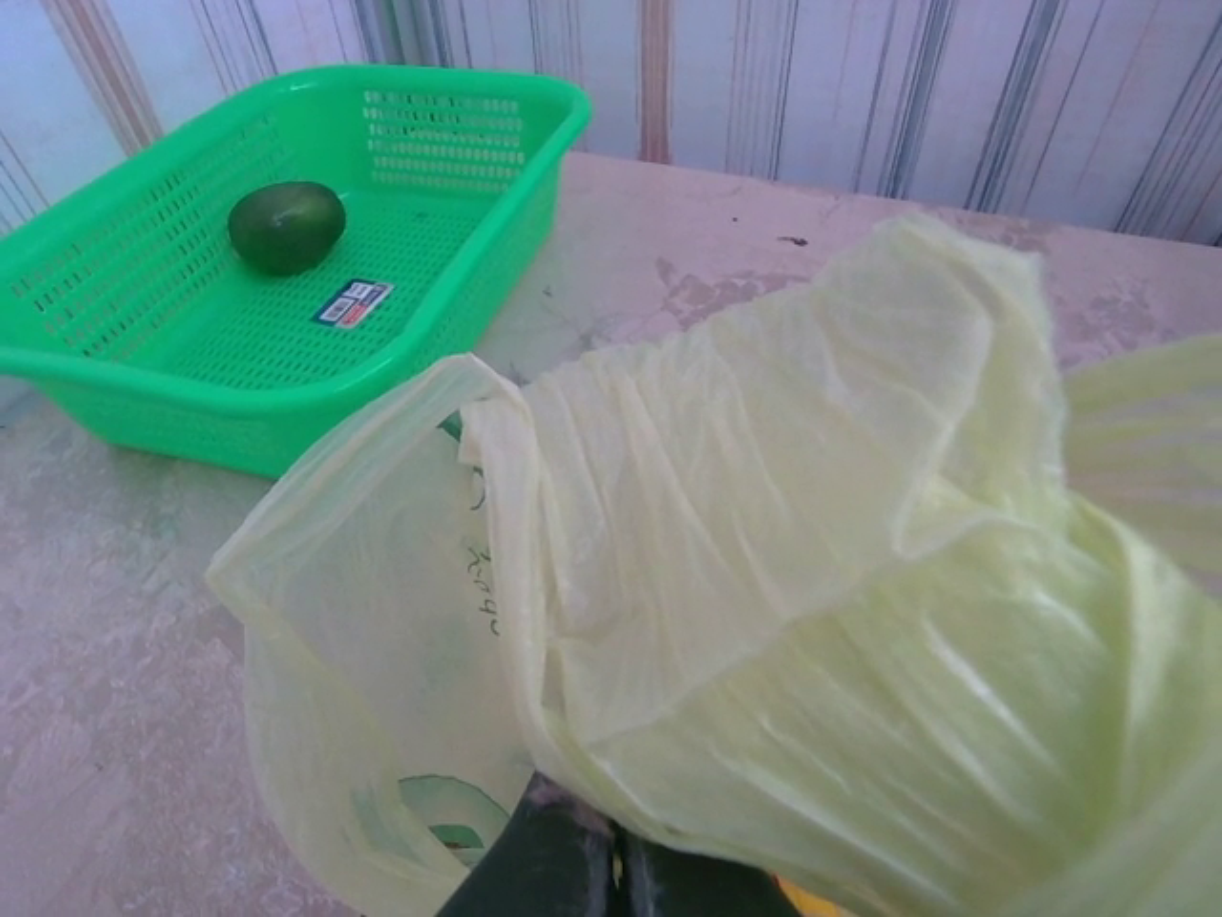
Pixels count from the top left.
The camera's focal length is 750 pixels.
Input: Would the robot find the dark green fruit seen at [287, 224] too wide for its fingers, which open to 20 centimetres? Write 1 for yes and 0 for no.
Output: 0
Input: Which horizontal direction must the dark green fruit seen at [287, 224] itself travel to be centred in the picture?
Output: Right.
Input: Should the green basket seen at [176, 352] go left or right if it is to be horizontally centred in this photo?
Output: Right.
